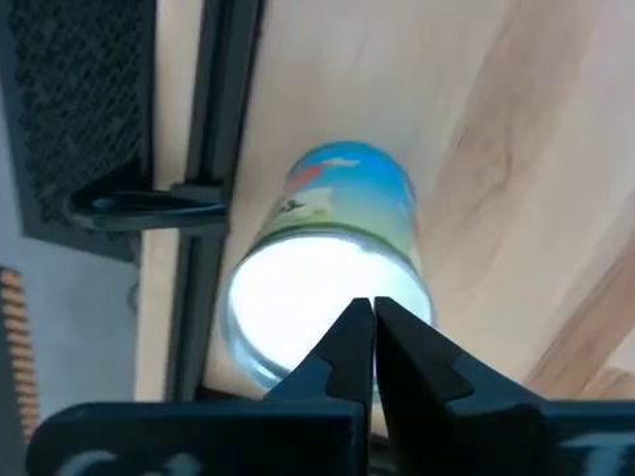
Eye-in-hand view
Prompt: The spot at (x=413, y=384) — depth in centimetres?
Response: 7.0 cm

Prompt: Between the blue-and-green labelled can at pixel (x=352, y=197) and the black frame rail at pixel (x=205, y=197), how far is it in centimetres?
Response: 8.4 cm

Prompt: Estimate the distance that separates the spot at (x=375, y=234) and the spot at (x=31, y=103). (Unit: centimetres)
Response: 55.1 cm

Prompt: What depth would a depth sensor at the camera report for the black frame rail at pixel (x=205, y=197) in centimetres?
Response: 19.9 cm

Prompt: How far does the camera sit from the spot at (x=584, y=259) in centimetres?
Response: 21.2 cm

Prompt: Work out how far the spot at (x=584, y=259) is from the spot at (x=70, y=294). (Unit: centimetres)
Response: 157.7 cm

